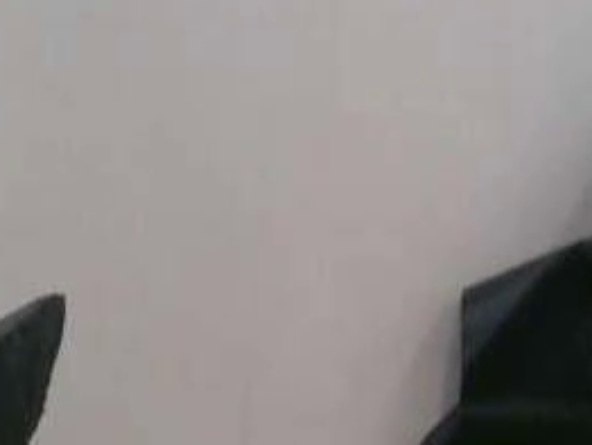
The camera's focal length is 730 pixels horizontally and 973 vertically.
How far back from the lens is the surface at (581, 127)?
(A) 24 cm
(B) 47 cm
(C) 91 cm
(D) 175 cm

B

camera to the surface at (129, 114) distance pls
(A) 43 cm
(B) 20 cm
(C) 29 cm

A

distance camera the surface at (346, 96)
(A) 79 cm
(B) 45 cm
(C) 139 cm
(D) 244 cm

B

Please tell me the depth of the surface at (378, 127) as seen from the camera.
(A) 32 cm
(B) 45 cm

B

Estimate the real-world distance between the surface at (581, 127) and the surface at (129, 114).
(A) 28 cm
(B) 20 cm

A

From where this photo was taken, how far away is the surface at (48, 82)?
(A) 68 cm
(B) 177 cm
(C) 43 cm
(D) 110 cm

C

